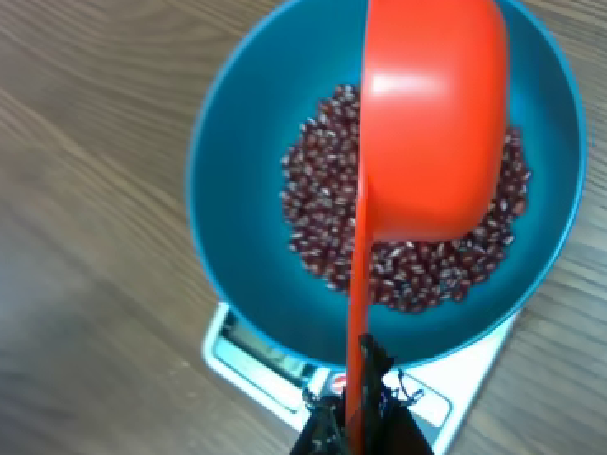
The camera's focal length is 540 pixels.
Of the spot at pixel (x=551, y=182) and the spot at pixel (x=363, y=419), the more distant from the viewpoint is the spot at pixel (x=551, y=182).
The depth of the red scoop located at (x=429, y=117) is 0.099 meters.
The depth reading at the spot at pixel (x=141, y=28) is 0.424 meters.
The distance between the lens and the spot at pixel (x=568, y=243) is 0.265 meters.
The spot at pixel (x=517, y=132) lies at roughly 0.239 meters from the camera.
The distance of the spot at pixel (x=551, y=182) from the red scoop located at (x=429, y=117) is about 0.144 meters.
